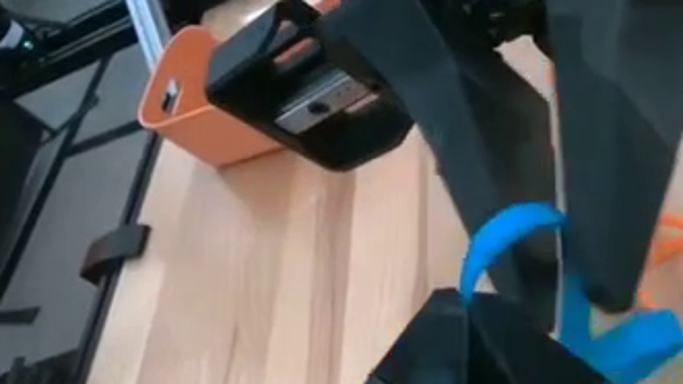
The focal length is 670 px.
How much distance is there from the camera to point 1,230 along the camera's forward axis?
2238 mm

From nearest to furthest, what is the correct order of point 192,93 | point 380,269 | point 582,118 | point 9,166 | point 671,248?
1. point 582,118
2. point 671,248
3. point 380,269
4. point 192,93
5. point 9,166

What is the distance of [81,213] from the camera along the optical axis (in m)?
2.170

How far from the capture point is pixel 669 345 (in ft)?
0.379

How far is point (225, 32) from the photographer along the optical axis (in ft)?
1.961

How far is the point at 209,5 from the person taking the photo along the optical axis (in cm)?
63.4

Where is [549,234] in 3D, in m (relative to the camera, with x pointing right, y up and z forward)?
(0.038, -0.008, 0.118)

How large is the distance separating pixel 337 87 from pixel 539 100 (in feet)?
0.184

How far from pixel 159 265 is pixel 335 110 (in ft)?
0.959

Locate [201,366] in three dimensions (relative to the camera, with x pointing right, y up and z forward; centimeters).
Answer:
(-7.7, -9.7, 37.9)

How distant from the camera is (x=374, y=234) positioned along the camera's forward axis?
0.368 m

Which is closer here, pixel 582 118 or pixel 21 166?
pixel 582 118

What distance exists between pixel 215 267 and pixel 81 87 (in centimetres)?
255.2

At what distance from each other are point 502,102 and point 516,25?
0.030m

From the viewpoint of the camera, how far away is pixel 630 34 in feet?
0.379

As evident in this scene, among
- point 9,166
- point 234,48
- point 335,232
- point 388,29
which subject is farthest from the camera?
point 9,166

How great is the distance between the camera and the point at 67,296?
194.2 centimetres

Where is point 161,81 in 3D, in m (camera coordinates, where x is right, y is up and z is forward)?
(-0.123, 0.077, 0.481)

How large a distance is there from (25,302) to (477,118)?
215.2cm

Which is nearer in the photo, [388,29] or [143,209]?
[388,29]

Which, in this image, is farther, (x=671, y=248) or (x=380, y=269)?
(x=380, y=269)

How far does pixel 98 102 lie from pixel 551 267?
267.7cm

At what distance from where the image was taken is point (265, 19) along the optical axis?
0.179 m
